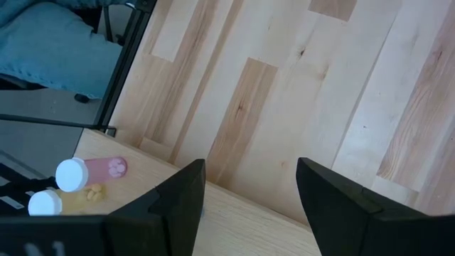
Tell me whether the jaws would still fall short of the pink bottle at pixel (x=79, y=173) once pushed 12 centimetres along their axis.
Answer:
No
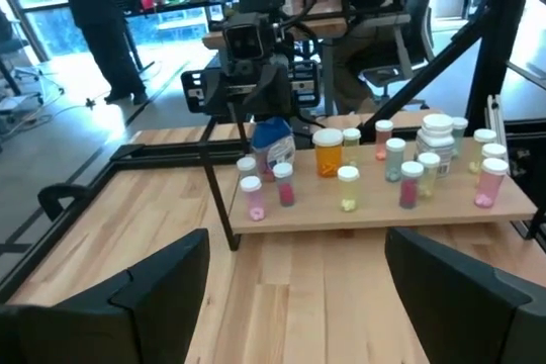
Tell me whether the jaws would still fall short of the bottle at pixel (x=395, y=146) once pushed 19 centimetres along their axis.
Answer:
Yes
